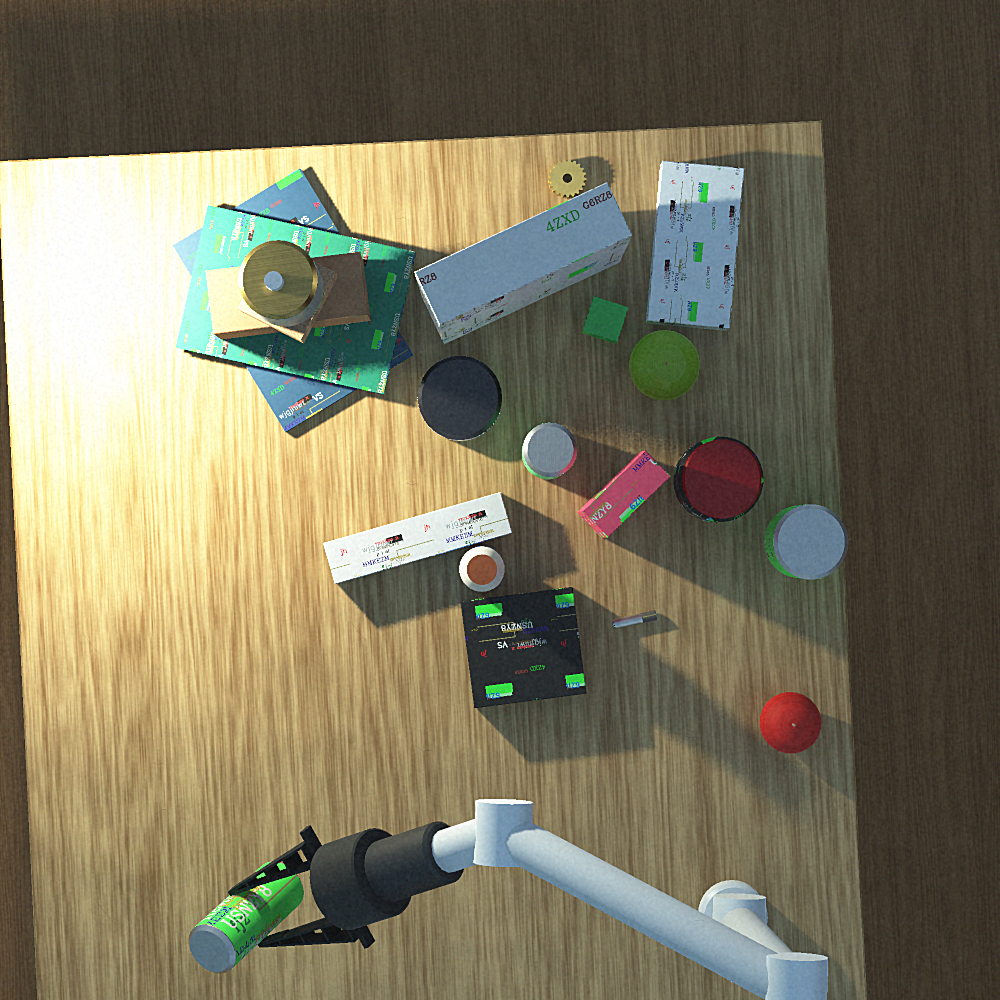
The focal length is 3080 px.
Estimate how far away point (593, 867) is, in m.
2.713
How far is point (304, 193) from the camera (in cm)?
312.4
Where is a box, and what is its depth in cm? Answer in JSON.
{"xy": [523, 647], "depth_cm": 309.7}
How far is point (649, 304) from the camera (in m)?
3.096
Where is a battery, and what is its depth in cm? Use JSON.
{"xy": [635, 619], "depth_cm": 312.1}
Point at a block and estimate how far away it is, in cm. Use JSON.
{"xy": [605, 320], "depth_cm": 309.8}
